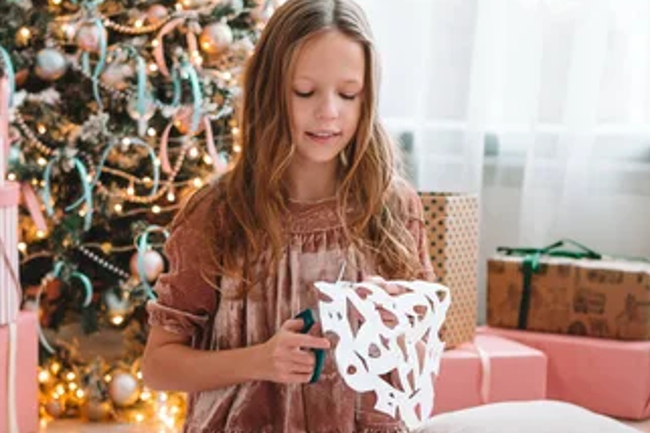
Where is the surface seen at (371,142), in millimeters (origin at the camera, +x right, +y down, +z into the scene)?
(69, -110, 2228)

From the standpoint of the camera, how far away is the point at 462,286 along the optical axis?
3.49 metres

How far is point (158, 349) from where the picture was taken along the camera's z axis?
87.0 inches

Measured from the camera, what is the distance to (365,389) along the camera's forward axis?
206cm

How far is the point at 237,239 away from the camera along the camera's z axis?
2.21 m

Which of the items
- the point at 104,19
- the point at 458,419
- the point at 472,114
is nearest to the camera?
the point at 458,419

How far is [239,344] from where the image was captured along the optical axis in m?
2.21

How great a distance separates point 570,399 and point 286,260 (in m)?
1.50

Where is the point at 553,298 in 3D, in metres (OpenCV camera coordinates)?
(0.54, 0.20, 3.58)

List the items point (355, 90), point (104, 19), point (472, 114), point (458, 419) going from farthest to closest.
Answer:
point (472, 114) > point (104, 19) > point (458, 419) > point (355, 90)

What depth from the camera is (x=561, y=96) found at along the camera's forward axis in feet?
12.7

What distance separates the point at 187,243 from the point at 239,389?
232 millimetres

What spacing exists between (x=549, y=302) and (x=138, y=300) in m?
1.00

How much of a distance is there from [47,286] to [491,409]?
4.20 feet

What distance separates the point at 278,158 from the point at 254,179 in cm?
6

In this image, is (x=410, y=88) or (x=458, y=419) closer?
(x=458, y=419)

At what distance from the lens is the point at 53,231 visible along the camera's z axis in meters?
3.27

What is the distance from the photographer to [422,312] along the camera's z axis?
7.40 feet

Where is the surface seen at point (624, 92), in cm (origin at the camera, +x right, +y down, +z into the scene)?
(75, -31, 379)

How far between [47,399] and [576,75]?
153cm

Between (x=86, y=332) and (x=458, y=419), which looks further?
(x=86, y=332)

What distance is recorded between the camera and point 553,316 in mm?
3587

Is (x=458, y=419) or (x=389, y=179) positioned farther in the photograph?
(x=458, y=419)
